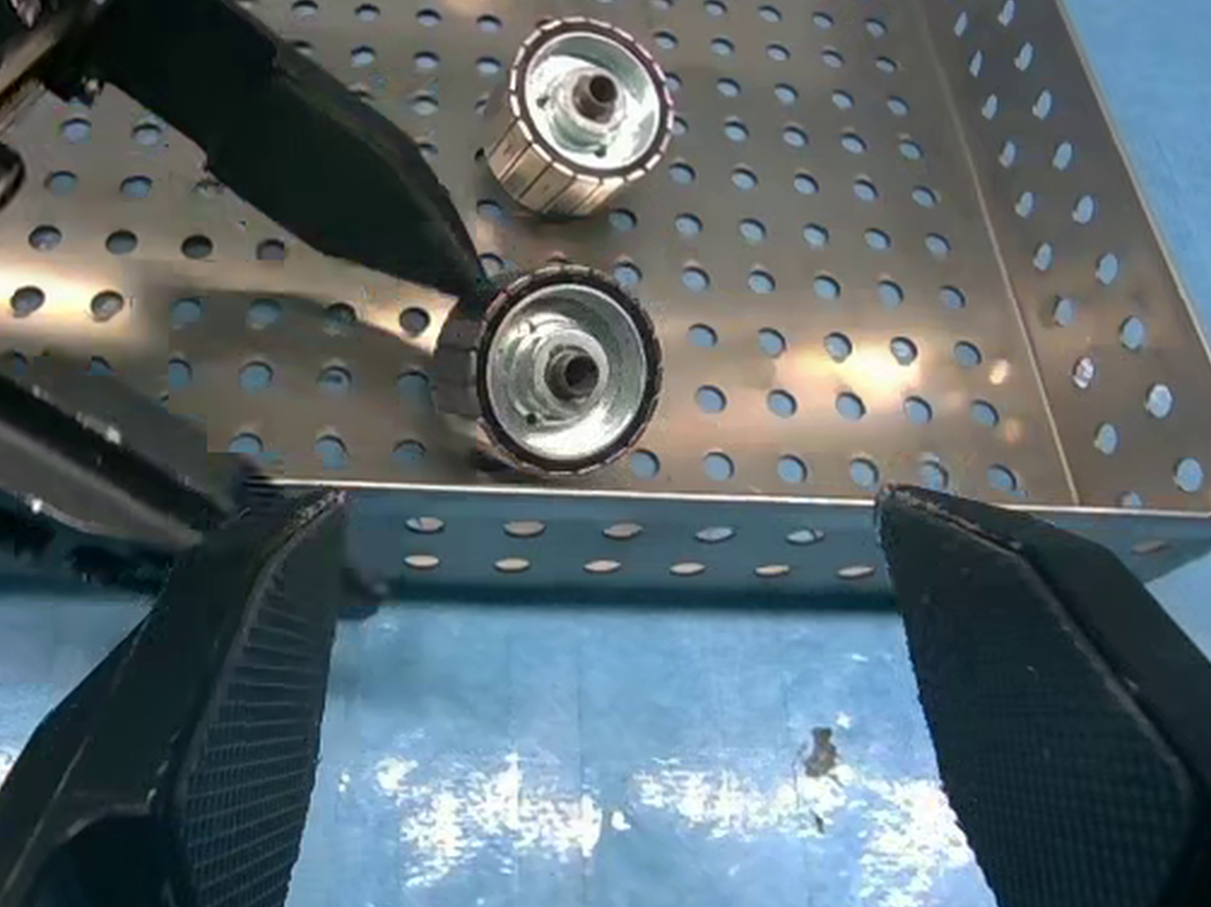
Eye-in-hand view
**Question:** Estimate the metal roller at 581,114's real width, not how big it looks in the image. (Unit: centimeters) Round it. Format: JSON
**Answer:** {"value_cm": 4}

**Question:** Tell me the distance from the camera to the metal roller at 581,114. (Unit: centimeters) Round it. Format: JSON
**Answer:** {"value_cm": 20}

